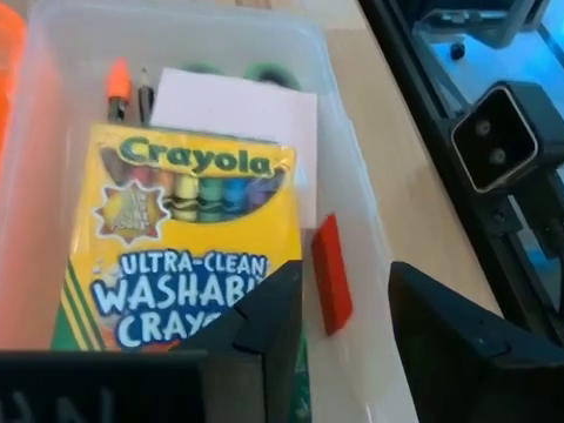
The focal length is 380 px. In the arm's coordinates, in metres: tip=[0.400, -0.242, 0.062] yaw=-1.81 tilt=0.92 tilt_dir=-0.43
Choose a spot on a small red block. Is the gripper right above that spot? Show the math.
Small red block: at (333, 272)
Going straight down, the gripper lands at: (302, 335)
Error right in the image ≈ 0.008 m
Error up in the image ≈ 0.021 m
Image right, in the arm's axes = (cos(yaw), sin(yaw)) = (cos(-1.81), sin(-1.81)) = (-0.237, -0.972)
Image up, in the arm's axes = (-sin(yaw), cos(yaw)) = (0.972, -0.237)
Move = error right × image right + error up × image up = 0.008 × (-0.237, -0.972) + 0.021 × (0.972, -0.237) = (0.019, -0.013) m
Goal = tip + move = (0.400, -0.242) + (0.019, -0.013) = (0.419, -0.255) m
Distance to move = √(0.019² + (-0.013)²) = 0.023 m
Lined up (within 0.02 m)? 0.023 ≥ 0.02, so no
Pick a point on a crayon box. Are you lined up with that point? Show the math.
Crayon box: at (186, 235)
Going straight down, the gripper lands at: (302, 335)
Error right in the image ≈ -0.048 m
Error up in the image ≈ 0.016 m
Image right, in the arm's axes = (cos(yaw), sin(yaw)) = (cos(-1.81), sin(-1.81)) = (-0.237, -0.972)
Image up, in the arm's axes = (-sin(yaw), cos(yaw)) = (0.972, -0.237)
Move = error right × image right + error up × image up = -0.048 × (-0.237, -0.972) + 0.016 × (0.972, -0.237) = (0.027, 0.043) m
Goal = tip + move = (0.400, -0.242) + (0.027, 0.043) = (0.427, -0.199) m
Distance to move = √(0.027² + 0.043²) = 0.051 m
Lined up (within 0.02 m)? 0.051 ≥ 0.02, so no
